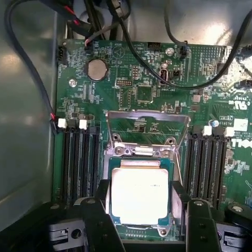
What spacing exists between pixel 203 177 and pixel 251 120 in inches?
2.87

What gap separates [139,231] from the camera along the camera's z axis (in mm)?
213

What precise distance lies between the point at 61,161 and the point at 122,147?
2.64 inches

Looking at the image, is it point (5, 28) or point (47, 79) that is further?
point (47, 79)

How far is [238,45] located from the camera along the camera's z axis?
184 millimetres

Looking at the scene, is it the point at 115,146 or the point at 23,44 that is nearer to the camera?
the point at 23,44

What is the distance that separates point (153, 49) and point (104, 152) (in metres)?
0.11

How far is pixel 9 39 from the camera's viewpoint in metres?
0.13

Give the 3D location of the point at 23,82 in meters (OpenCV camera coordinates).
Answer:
(-0.077, -0.033, 0.154)

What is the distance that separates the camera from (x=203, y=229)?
8.0 centimetres

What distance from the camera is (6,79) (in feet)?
0.44

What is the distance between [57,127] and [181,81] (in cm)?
13.0

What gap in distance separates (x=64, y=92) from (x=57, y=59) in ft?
0.11

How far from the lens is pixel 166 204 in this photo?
0.463 ft

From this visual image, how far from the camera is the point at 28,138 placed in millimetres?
168

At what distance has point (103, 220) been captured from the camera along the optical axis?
8.7 cm

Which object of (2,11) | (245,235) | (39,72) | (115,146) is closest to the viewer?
(245,235)

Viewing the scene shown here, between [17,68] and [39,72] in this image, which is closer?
[17,68]

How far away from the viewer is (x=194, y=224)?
83 mm

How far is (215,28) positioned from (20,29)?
0.18m

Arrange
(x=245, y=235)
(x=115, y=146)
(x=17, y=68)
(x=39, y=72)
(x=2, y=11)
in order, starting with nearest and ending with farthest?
1. (x=245, y=235)
2. (x=2, y=11)
3. (x=17, y=68)
4. (x=39, y=72)
5. (x=115, y=146)

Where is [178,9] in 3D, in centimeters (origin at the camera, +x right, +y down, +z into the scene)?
(5.5, -12.2, 21.6)

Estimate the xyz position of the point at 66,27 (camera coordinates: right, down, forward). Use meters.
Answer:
(-0.062, -0.103, 0.214)
